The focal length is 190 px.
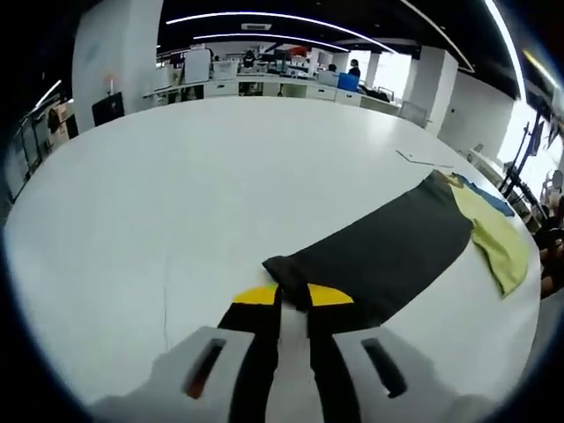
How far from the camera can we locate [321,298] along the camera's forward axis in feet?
0.300

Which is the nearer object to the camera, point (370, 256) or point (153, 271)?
point (153, 271)

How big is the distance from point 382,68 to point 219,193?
6489 millimetres

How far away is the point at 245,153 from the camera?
0.281 m

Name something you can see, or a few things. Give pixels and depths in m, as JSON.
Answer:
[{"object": "grey cuff", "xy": [284, 270], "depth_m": 0.135}, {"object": "white table", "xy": [176, 176], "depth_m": 0.219}, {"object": "dark grey sleeve", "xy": [388, 247], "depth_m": 0.169}]

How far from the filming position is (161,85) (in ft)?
4.367

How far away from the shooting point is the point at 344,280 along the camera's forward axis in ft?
0.447

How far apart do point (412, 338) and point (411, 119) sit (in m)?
3.096

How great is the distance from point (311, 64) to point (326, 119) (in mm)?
5612

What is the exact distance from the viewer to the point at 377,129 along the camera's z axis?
0.535m

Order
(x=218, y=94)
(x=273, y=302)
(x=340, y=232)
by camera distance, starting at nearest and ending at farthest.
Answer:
(x=273, y=302)
(x=340, y=232)
(x=218, y=94)

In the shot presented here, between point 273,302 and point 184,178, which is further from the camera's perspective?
point 184,178

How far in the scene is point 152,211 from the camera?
167 mm

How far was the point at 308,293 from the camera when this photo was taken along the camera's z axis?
101mm

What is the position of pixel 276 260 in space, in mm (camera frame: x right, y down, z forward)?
(-12, 42, 143)

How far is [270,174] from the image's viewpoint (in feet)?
0.795

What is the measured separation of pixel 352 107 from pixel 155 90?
206.2cm

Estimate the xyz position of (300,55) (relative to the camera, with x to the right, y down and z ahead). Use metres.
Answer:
(0.292, -4.939, 4.534)
